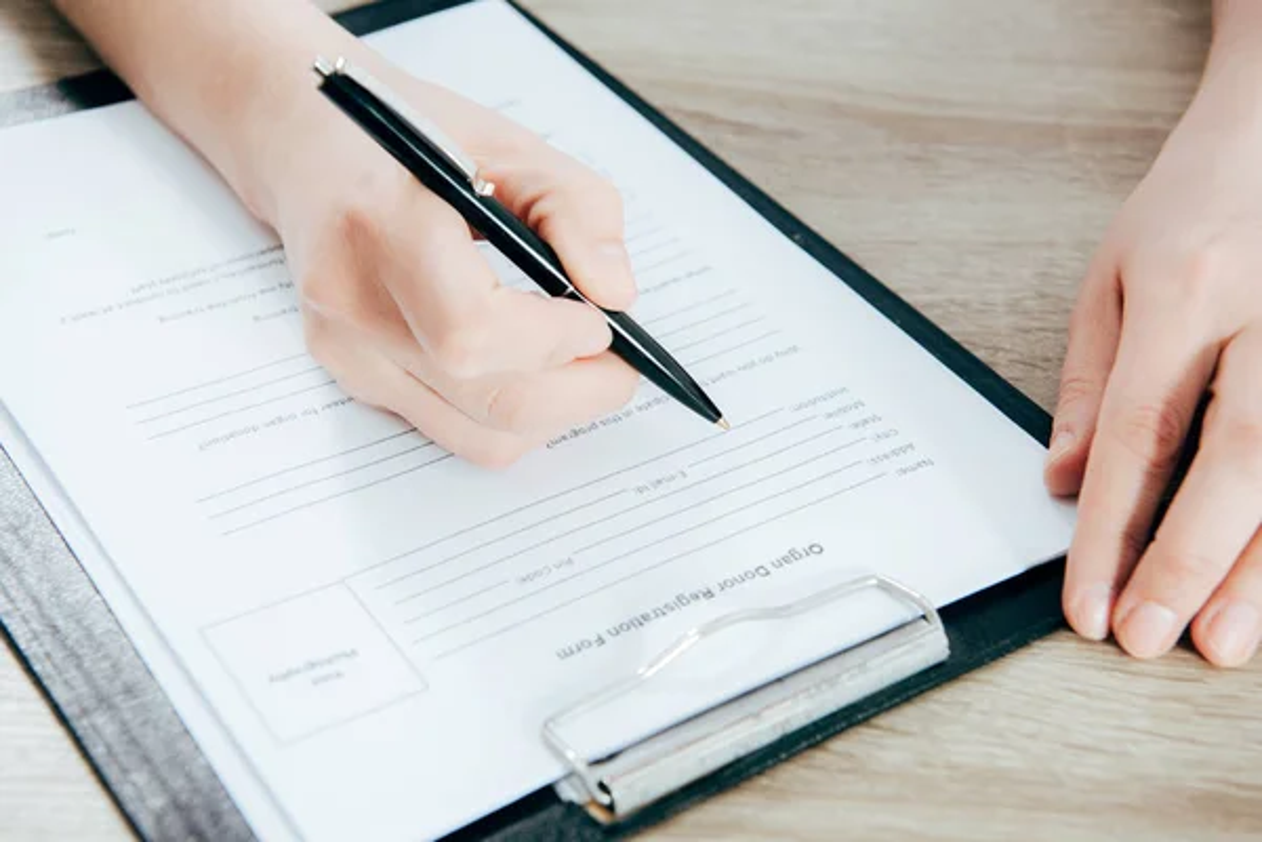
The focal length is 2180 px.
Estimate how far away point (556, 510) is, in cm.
56.2
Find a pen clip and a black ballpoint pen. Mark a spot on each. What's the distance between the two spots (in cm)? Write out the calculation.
Pen clip: at (411, 121), depth ≈ 52.5 cm
Black ballpoint pen: at (493, 219), depth ≈ 54.3 cm
Offset in the image plane ≈ 2.9 cm
Depth offset = 54.3 - 52.5 = 1.8 cm
Straight-line distance = √(offset in the image plane² + depth offset²) = √(2.9² + 1.8²) = 3.4 cm
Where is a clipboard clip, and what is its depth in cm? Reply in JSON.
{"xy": [745, 710], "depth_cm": 51.0}
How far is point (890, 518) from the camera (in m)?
0.56
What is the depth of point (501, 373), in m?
0.55
